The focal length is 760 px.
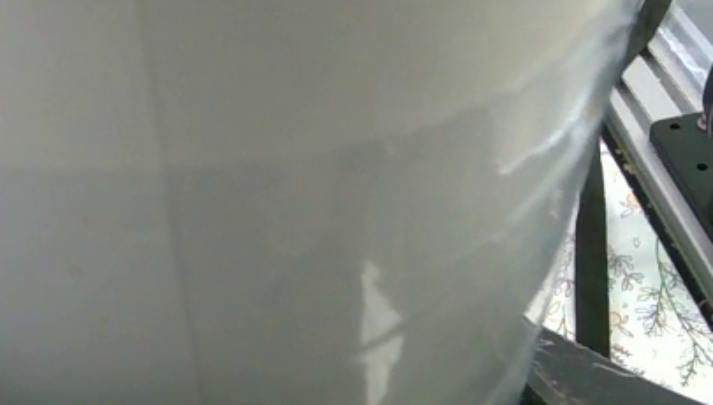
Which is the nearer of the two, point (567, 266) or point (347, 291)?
point (347, 291)

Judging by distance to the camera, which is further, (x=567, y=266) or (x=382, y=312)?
(x=567, y=266)

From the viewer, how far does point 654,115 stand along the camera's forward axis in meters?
0.544

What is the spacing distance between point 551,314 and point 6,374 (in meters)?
0.408

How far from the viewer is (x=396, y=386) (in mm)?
67

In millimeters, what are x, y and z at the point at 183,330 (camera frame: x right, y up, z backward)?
(-13, -10, -56)

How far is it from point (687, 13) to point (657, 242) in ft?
0.799

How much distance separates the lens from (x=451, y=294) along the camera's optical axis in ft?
0.210

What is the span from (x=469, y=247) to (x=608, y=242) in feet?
1.436

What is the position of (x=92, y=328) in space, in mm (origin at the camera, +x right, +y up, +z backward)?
(-20, -9, -55)

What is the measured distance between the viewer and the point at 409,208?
56 mm

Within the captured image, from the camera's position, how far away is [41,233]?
50 mm

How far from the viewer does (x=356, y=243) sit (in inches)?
2.19

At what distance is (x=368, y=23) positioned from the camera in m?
0.046

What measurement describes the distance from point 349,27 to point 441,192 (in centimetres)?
1.6

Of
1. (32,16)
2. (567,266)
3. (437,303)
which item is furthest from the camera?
(567,266)

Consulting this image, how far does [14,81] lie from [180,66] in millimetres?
10

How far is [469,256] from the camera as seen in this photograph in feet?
0.205

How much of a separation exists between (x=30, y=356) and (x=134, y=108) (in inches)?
0.98

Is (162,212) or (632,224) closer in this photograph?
(162,212)

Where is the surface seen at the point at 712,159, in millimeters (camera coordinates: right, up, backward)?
(220, 28, -495)

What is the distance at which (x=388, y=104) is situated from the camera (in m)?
0.050

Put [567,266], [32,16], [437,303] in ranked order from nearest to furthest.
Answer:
[32,16], [437,303], [567,266]
